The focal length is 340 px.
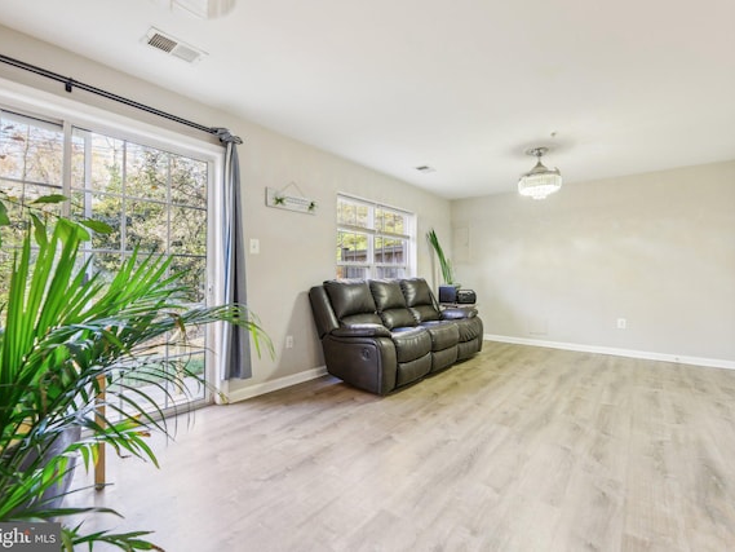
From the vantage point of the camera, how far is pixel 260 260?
123 inches

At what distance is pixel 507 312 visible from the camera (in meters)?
5.27

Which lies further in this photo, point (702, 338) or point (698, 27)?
point (702, 338)

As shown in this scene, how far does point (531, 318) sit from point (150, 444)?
4770 millimetres

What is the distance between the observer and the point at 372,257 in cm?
453

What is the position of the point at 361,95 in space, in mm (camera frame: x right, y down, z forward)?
(-39, -1353, 2563)

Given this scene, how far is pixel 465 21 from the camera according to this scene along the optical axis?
1.77 m

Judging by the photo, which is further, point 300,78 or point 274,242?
point 274,242

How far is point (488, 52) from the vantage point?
201cm

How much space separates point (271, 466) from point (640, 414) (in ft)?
8.69

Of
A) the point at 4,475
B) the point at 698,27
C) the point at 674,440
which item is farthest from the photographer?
the point at 674,440

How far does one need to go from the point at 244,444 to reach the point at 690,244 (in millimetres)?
5125

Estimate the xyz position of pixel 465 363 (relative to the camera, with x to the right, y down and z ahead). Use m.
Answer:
(1.17, 1.04, 3.97)

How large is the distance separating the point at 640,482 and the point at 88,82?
3.92 metres

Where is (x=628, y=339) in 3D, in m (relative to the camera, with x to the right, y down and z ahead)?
(3.39, 0.82, 4.25)

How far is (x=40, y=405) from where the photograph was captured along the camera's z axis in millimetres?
664

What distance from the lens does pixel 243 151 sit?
303cm

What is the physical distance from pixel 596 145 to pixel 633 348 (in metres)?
2.65

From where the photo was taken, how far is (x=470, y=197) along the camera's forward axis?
5.70 meters

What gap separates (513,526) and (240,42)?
9.27ft

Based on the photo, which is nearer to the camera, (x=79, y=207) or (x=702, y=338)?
(x=79, y=207)

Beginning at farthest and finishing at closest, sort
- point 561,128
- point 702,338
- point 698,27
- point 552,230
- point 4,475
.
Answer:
point 552,230, point 702,338, point 561,128, point 698,27, point 4,475

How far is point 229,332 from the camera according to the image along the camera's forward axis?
2780 millimetres
